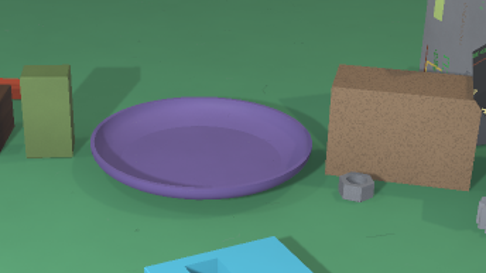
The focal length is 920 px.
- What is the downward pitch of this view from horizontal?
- About 24°.
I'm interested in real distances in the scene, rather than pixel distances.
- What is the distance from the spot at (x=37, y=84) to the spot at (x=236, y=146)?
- About 14.0cm.
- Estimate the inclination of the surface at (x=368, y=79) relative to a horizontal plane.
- About 0°.
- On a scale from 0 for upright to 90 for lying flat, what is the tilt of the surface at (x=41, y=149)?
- About 1°.
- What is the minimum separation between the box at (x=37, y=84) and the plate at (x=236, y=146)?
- About 1.3cm.
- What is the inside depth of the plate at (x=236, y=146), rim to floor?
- About 1.5cm.
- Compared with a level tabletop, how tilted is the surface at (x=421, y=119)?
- About 90°.
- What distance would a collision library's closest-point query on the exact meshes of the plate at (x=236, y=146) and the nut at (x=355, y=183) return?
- About 2.3cm.
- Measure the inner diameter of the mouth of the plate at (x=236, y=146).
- About 14.0cm.
